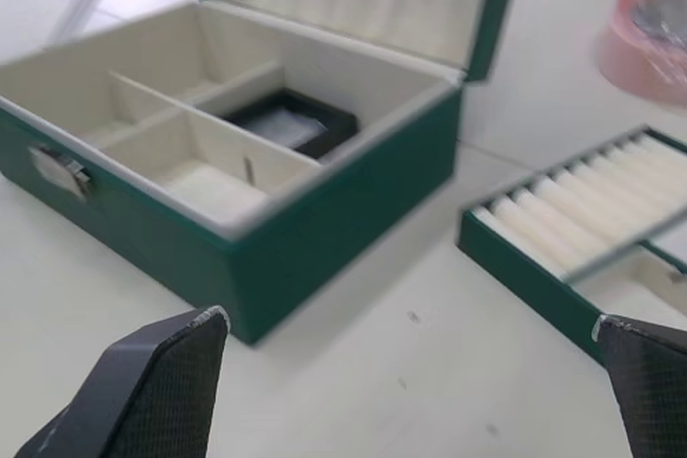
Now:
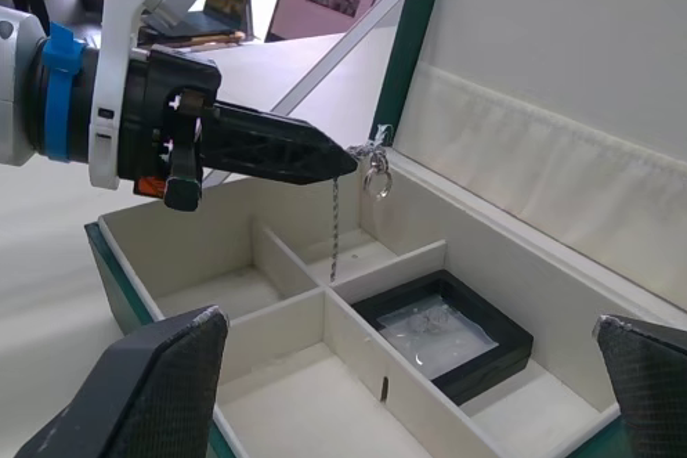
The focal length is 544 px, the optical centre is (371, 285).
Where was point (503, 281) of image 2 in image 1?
[328, 81]
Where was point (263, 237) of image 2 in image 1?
[124, 86]
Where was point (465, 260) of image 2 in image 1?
[297, 75]
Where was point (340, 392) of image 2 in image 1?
[217, 184]
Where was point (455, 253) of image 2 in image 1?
[290, 72]
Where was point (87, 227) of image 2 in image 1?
out of view
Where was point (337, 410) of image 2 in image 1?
[218, 194]
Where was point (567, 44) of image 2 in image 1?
out of view
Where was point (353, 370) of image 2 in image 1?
[224, 168]
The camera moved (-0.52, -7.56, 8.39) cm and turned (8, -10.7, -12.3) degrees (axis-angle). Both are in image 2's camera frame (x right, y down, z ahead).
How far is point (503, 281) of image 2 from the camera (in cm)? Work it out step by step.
Match in image 1: (328, 81)
Lens distortion: small
Corrected for the turn = (328, 81) rotated by (-8, 10.7, 12.3) degrees = (464, 168)
Parallax in y = 168 - 281 = -113 px
Pixels from centre = 168 - 285 = -117 px
Depth = (focal length * move down - pixels from centre * move ahead) / parallax = (544 * (-7.56) - (-117) * 8.39) / (-113) = (-4112.64 - (-981.63)) / (-113) = -3131.01 / (-113) = 27.7 cm
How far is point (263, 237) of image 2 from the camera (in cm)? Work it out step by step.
Match in image 1: (124, 86)
Lens distortion: small
Corrected for the turn = (124, 86) rotated by (-8, 10.7, 12.3) degrees = (280, 144)
Parallax in y = 144 - 237 = -93 px
Pixels from centre = 144 - 285 = -141 px
Depth = (focal length * move down - pixels from centre * move ahead) / parallax = (544 * (-7.56) - (-141) * 8.39) / (-93) = (-4112.64 - (-1182.99)) / (-93) = -2929.65 / (-93) = 31.5 cm
